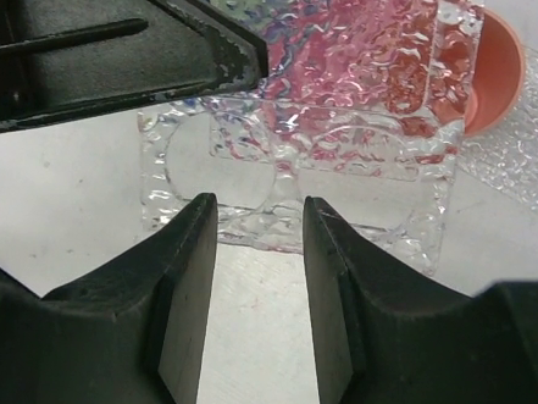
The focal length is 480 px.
1. The orange cup, left of the hand or right of it?
right
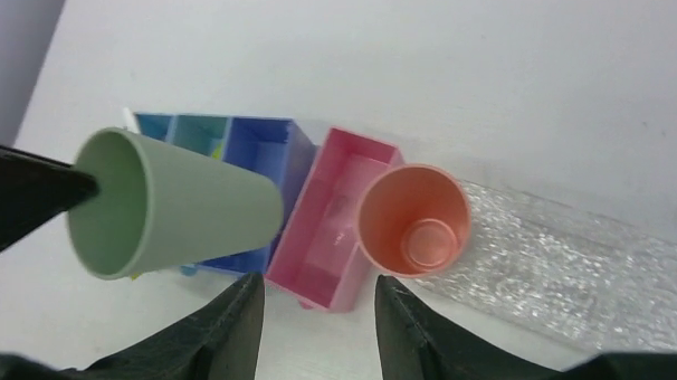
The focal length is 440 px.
2. The orange cup at 413,211, left of the hand or right of it?
right
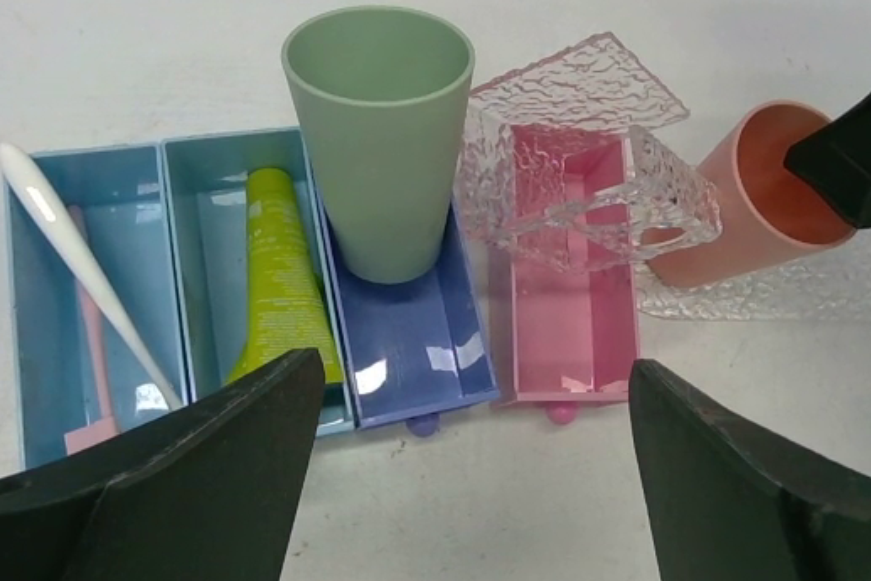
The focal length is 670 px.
3. The toothbrush at 29,184, left of the hand or right of it?
left
